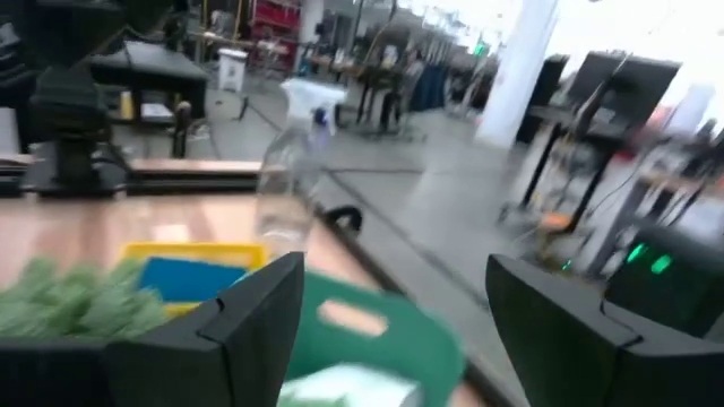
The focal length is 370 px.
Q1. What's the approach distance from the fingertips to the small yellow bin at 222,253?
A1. Roughly 295 mm

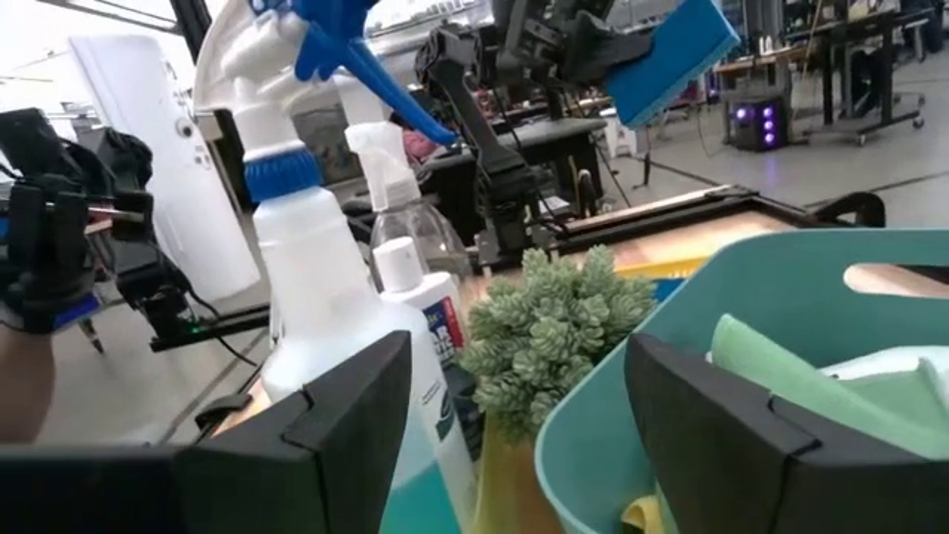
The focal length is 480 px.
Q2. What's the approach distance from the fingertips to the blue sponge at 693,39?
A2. Roughly 321 mm

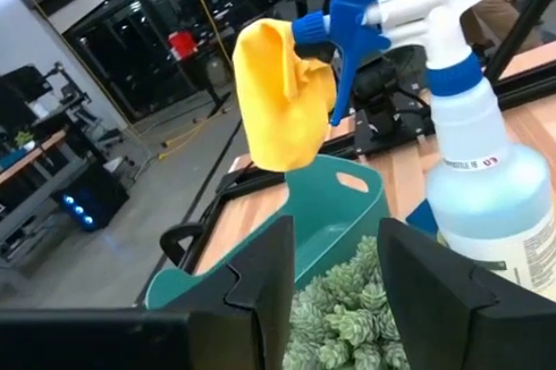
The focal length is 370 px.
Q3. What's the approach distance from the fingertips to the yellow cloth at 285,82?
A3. Roughly 230 mm

